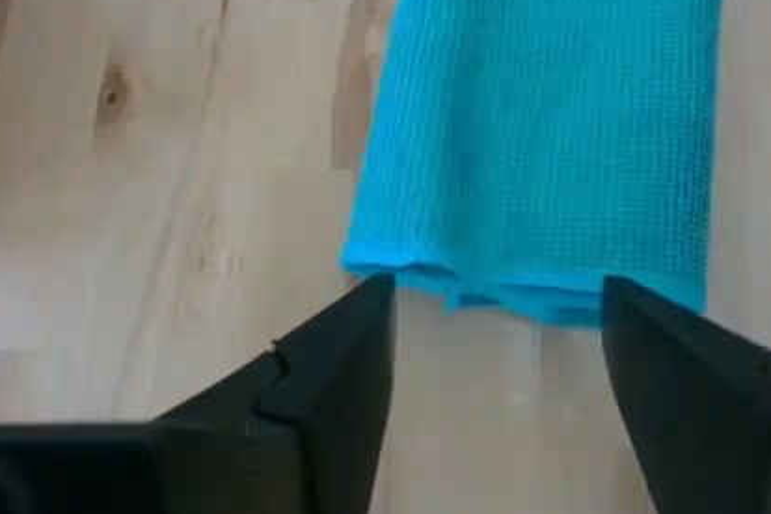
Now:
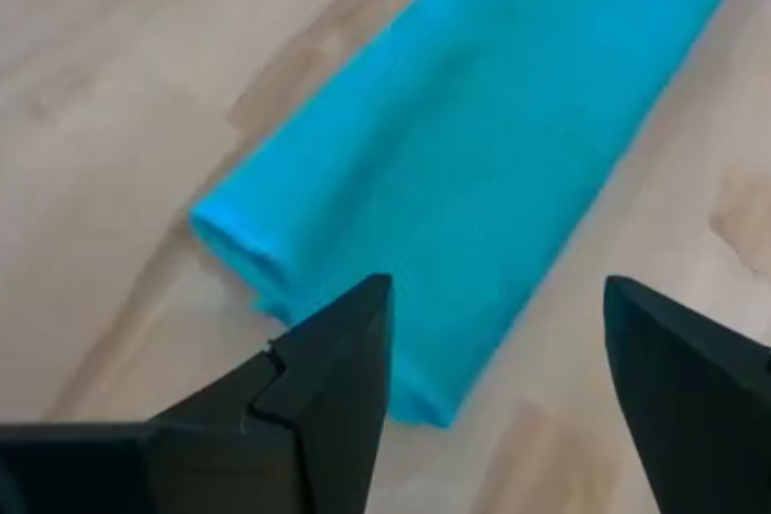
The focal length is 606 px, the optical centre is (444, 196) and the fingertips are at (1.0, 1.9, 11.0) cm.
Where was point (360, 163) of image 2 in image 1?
[454, 123]
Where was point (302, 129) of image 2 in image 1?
[387, 130]
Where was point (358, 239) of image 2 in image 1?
[488, 197]
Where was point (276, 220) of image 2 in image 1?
[406, 226]
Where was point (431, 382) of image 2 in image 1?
[656, 278]
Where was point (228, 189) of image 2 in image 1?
[357, 223]
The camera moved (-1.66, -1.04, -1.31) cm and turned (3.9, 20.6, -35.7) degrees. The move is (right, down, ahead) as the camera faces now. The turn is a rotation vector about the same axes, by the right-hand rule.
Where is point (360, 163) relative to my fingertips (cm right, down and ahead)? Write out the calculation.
Match in image 1: (454, 123)
Lens distortion: small
Without the rotation = (454, 123) rotated by (-3.9, -20.6, 35.7) degrees = (274, 112)
Shift in x = 274 - 360 = -86 px
Pixels from centre = 274 - 444 = -170 px
Depth = (focal length · move right - pixels from centre · move ahead) / shift = (606 · (-1.66) - (-170) · (-1.31)) / (-86) = (-1005.96 - 222.7) / (-86) = -1228.66 / (-86) = 14.3 cm
Right of the camera = (x - centre x) · depth / focal length = (360 - 444) · 14.3 / 606 = -2.0 cm
Down from the camera = (y - centre y) · depth / focal length = (163 - 196) · 14.3 / 606 = -0.8 cm
From the fingertips = (right, down, depth) - fingertips = (-2.0, -0.8, 14.3) - (1.0, 1.9, 11.0) = (-3.0, -2.7, 3.3) cm
Between the fingers? no
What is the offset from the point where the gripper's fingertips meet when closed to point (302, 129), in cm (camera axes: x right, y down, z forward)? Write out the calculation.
Match in image 1: (387, 130)
Lens distortion: small
Without the rotation = (387, 130) rotated by (-3.9, -20.6, 35.7) degrees = (209, 73)
Shift in x = 209 - 302 = -93 px
Pixels from centre = 209 - 444 = -235 px
Depth = (focal length · move right - pixels from centre · move ahead) / shift = (606 · (-1.66) - (-235) · (-1.31)) / (-93) = (-1005.96 - 307.85) / (-93) = -1313.81 / (-93) = 14.1 cm
Right of the camera = (x - centre x) · depth / focal length = (302 - 444) · 14.1 / 606 = -3.3 cm
Down from the camera = (y - centre y) · depth / focal length = (129 - 196) · 14.1 / 606 = -1.6 cm
From the fingertips = (right, down, depth) - fingertips = (-3.3, -1.6, 14.1) - (1.0, 1.9, 11.0) = (-4.3, -3.5, 3.1) cm
Between the fingers? no
